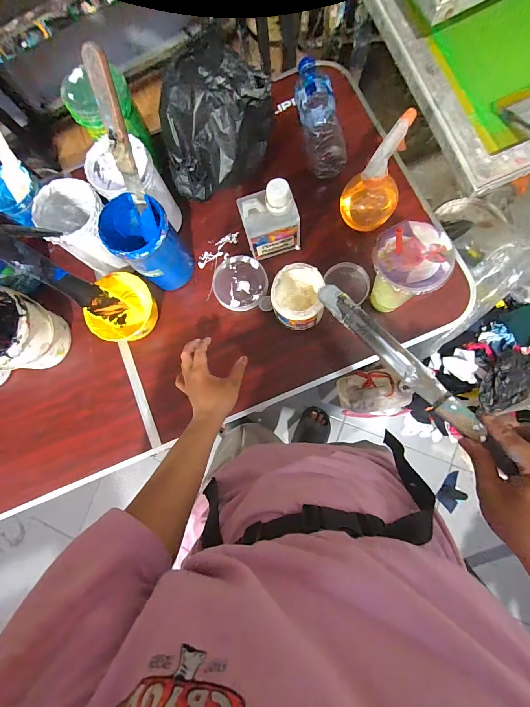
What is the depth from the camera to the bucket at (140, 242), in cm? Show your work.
Edge pixels: (117, 196), (175, 290)
Actual size parallel to the image plane ≈ 18.1 cm
Apparent size = √((175 - 117)² + (290 - 196)²) = 110 px
Focal length ≈ 310 px
Depth = focal length · actual size / apparent size = 310 · 18.1 / 110 = 51.0 cm
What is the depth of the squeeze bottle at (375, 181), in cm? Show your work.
Edge pixels: (417, 112), (339, 211)
Actual size parallel to the image plane ≈ 18.9 cm
Apparent size = √((417 - 339)² + (211 - 112)²) = 126 px
Depth = focal length · actual size / apparent size = 310 · 18.9 / 126 = 46.5 cm
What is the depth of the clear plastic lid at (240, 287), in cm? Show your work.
Edge pixels: (240, 255), (240, 312)
Actual size parallel to the image plane ≈ 10.1 cm
Apparent size = 312 - 255 = 57 px
Depth = focal length · actual size / apparent size = 310 · 10.1 / 57 = 54.9 cm
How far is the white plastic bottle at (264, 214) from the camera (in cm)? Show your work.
Edge pixels: (270, 180), (291, 251)
Actual size parallel to the image plane ≈ 11.9 cm
Apparent size = √((291 - 270)² + (251 - 180)²) = 74 px
Depth = focal length · actual size / apparent size = 310 · 11.9 / 74 = 49.9 cm
